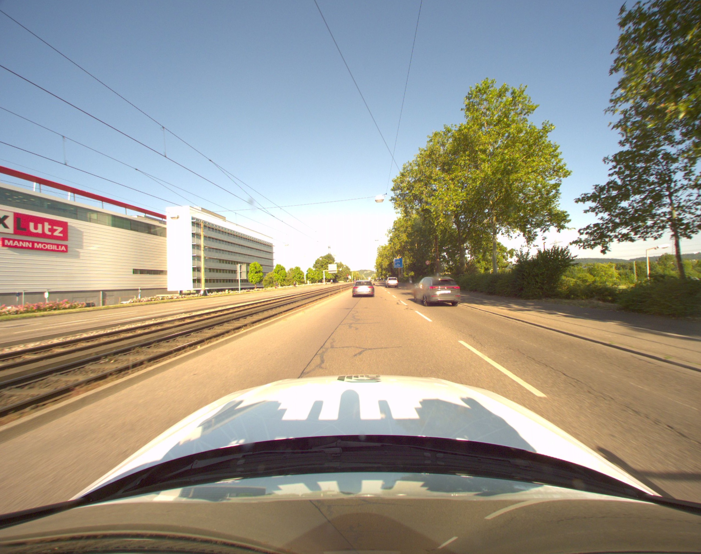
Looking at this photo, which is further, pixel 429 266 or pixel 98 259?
pixel 98 259

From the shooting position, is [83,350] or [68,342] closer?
[83,350]

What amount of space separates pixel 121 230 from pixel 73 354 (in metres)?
91.4

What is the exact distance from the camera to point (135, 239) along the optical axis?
258 ft

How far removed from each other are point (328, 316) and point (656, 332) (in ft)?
31.7

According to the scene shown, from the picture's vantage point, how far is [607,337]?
6.49 m

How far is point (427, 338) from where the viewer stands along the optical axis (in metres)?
6.59

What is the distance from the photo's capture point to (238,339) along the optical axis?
21.9ft

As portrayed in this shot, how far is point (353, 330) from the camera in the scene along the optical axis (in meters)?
7.80

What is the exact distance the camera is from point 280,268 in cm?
7566

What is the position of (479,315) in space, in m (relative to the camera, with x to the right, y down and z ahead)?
(5.12, 1.64, 10.86)

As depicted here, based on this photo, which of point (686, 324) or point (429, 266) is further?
point (429, 266)

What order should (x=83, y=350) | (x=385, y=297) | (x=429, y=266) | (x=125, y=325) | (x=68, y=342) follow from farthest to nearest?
(x=429, y=266) > (x=385, y=297) > (x=125, y=325) > (x=68, y=342) > (x=83, y=350)

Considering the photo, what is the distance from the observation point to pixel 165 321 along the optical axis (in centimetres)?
1209

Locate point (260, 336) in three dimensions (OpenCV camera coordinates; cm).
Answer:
(-251, 159, 689)

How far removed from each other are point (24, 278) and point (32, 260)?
4.02 meters

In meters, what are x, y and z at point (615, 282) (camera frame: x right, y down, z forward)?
(14.12, 0.38, 14.21)

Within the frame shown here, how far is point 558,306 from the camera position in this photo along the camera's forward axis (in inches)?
496

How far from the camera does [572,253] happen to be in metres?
14.9

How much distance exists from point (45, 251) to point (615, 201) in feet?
299

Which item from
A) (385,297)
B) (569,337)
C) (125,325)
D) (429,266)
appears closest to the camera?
(569,337)

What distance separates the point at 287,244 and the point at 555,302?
41100mm

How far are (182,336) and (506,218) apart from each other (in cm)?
2326
